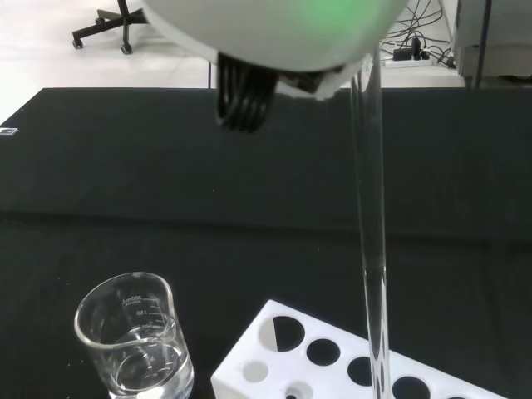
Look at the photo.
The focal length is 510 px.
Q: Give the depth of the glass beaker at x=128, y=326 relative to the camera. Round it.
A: around 16 inches
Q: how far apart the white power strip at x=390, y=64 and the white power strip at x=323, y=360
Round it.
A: around 94 inches
